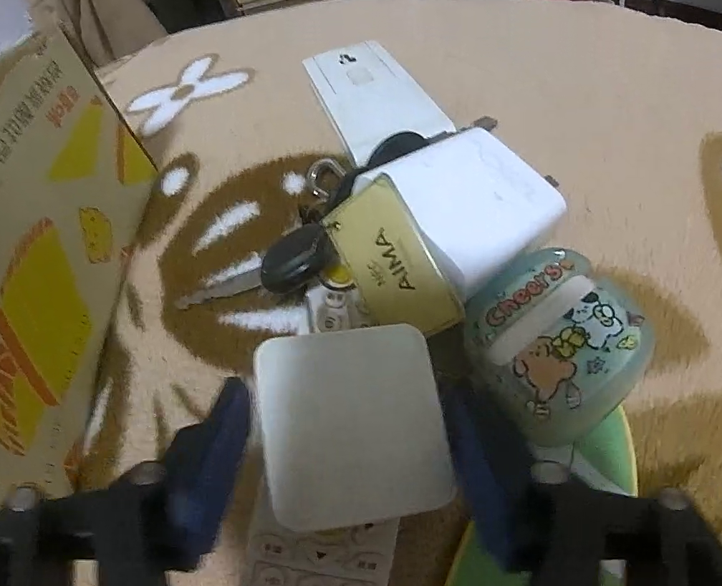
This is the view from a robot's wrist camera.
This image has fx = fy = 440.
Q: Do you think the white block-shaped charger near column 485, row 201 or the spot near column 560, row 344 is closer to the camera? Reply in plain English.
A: The spot near column 560, row 344, it seems.
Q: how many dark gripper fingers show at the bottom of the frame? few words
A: Two fingers
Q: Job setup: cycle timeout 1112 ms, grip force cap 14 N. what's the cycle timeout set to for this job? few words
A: 1112 ms
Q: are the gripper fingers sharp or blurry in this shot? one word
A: Blurry
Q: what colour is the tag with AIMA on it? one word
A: Yellow
